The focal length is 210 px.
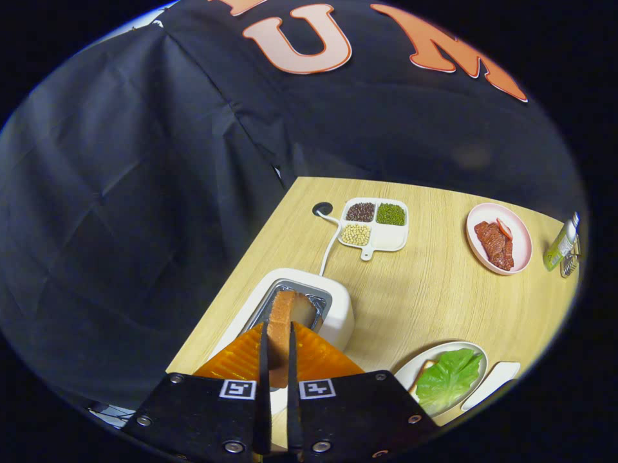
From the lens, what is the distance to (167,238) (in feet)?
2.330

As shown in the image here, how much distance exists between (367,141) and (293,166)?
420 millimetres

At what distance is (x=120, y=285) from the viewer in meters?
0.532

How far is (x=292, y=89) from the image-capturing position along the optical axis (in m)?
0.587

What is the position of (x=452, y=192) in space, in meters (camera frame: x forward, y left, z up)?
(0.498, -0.419, 0.131)

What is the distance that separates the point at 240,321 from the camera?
0.235 meters

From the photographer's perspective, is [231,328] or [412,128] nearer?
[231,328]

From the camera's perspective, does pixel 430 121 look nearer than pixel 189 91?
Yes

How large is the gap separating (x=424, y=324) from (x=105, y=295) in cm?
97.4

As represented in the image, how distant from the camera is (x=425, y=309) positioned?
326mm

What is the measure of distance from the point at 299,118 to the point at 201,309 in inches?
42.94

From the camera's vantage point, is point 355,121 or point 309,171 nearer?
point 355,121

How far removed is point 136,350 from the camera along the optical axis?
0.559m

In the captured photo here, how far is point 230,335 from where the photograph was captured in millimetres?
224

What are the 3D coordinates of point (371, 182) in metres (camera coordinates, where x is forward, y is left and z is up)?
(0.621, -0.197, 0.174)

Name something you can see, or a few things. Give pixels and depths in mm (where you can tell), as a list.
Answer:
- white plate [409,370]: 242 mm
- white toaster [337,307]: 217 mm
- wooden table [421,289]: 358 mm
- green leaf [448,379]
- small white tray [496,379]
- small bottle [562,243]

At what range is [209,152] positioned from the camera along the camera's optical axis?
74.7cm

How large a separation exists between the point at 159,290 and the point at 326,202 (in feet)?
2.539
